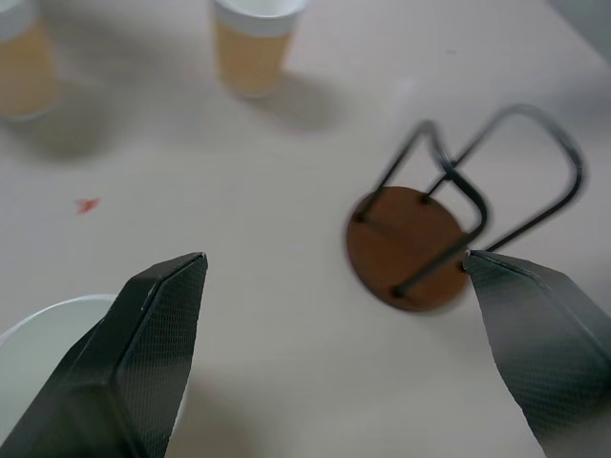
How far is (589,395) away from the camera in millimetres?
62

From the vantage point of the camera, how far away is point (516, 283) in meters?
0.081

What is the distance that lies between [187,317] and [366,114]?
318mm

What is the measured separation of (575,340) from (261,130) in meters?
0.293

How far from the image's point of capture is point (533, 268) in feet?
0.265

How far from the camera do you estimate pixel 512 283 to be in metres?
0.083

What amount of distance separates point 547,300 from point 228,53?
0.291 meters

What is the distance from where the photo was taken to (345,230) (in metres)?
0.293

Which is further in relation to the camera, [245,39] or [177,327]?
[245,39]

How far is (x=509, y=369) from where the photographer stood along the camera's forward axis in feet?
0.270

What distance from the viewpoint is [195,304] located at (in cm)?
9.3

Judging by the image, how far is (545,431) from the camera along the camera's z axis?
2.80 inches

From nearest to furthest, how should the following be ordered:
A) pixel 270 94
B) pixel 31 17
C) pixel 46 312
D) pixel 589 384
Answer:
pixel 589 384
pixel 46 312
pixel 31 17
pixel 270 94

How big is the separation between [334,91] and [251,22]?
12.5 cm

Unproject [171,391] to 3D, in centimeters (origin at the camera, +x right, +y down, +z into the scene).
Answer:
(-2.6, 3.3, 7.6)

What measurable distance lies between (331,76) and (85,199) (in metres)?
0.256

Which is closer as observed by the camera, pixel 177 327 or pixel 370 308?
pixel 177 327

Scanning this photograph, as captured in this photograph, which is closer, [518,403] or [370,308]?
[518,403]

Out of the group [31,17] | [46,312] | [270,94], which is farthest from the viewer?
[270,94]

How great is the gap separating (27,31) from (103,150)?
8.6 cm

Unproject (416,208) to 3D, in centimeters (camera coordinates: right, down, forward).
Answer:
(9.6, -1.7, 31.1)

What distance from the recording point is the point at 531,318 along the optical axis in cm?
7.6

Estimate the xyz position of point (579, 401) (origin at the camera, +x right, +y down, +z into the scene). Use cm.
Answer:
(4.8, 2.9, 6.4)
